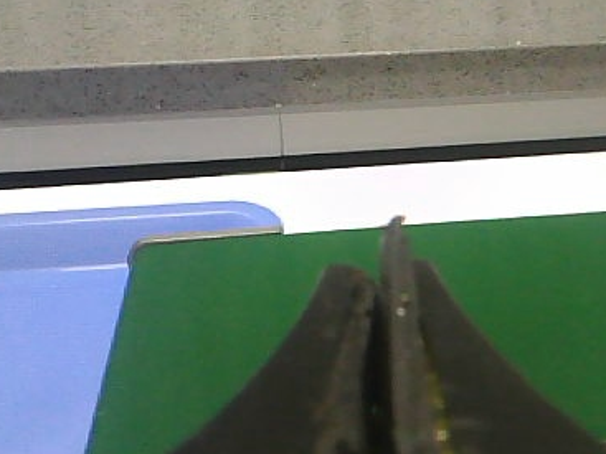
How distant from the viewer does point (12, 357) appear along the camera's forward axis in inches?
18.51

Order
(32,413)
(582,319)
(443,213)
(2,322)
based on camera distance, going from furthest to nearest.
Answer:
(443,213), (2,322), (32,413), (582,319)

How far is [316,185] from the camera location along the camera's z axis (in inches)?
23.07

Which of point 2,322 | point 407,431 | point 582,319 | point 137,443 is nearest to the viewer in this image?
point 407,431

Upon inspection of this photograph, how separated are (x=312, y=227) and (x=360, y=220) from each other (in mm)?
33

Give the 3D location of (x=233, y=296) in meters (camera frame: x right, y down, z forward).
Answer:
(-0.032, 0.032, 0.396)

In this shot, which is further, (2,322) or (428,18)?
(428,18)

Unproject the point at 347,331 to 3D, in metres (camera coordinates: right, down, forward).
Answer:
(0.005, 0.011, 0.092)

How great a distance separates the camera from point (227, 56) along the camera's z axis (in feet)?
1.821

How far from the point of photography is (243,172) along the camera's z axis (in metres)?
0.607

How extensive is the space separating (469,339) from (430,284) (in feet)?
0.055

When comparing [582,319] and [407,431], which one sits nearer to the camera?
[407,431]

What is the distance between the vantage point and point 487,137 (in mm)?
594

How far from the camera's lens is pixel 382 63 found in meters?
0.552

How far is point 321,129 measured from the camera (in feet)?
1.920

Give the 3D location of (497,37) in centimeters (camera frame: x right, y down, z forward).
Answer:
(13.8, -13.4, 55.9)

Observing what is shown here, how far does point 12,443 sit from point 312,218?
222 millimetres

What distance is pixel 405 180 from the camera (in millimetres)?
586

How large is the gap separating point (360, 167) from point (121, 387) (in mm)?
297

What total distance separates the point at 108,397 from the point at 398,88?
306 mm

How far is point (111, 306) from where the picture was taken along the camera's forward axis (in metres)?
0.496

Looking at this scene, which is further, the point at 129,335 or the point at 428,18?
the point at 428,18

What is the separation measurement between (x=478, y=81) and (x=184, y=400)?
0.322 m
